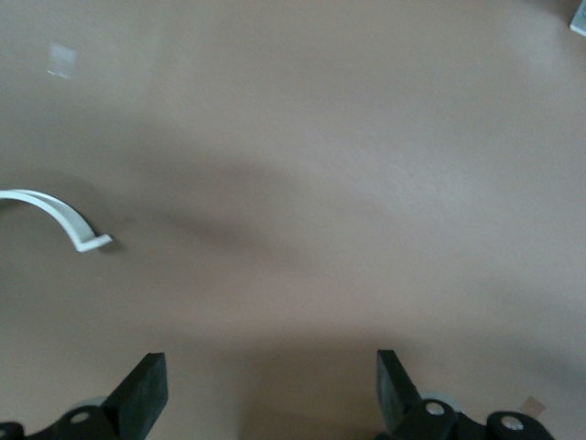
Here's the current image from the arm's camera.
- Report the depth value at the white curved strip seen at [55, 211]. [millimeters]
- 371 millimeters.
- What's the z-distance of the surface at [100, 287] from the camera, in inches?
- 16.2 inches.
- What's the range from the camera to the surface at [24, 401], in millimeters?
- 435 millimeters.
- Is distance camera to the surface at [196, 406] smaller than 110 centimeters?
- Yes.
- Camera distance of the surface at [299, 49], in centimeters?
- 37.0 centimeters.
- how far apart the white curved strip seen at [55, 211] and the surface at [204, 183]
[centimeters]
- 15.7 centimeters.
